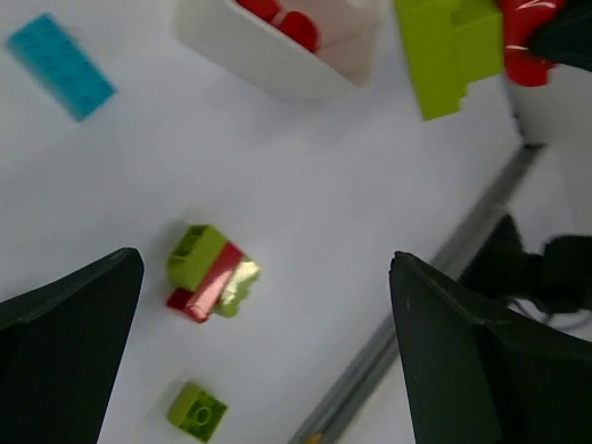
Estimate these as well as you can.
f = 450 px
Q1. In this image, is the green brick located at (442,38) over 10 cm away from the camera? Format: JSON
A1. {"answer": true}

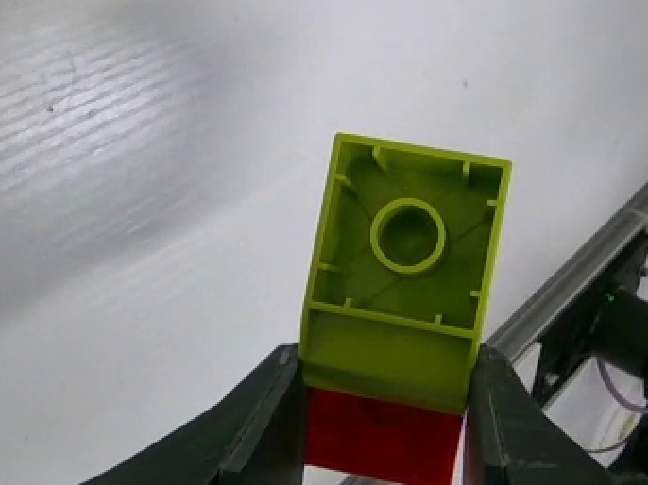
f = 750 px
Q2. In this image, is the red brick located at (384,436) over 30 cm away from the camera? Format: JSON
A2. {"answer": false}

